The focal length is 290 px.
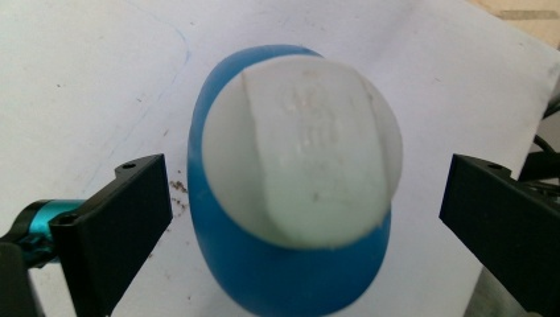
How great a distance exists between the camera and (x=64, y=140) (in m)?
0.234

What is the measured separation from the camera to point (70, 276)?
62 mm

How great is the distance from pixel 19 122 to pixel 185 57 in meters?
0.147

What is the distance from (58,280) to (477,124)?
36.1 cm

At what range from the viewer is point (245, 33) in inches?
10.50

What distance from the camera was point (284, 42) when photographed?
26.6cm

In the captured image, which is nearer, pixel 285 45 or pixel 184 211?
pixel 184 211

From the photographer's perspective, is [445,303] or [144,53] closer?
[445,303]

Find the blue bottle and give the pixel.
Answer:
(291, 263)

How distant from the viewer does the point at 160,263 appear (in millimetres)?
214

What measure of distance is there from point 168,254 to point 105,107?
5.35 inches

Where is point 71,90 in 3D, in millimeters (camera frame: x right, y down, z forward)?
(-180, -59, 246)

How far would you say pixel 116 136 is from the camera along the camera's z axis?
0.237 m

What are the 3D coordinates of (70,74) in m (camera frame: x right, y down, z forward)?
(-0.184, -0.074, 0.249)

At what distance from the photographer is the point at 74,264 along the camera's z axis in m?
0.061

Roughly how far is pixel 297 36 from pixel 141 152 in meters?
0.174

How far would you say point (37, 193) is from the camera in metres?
0.222
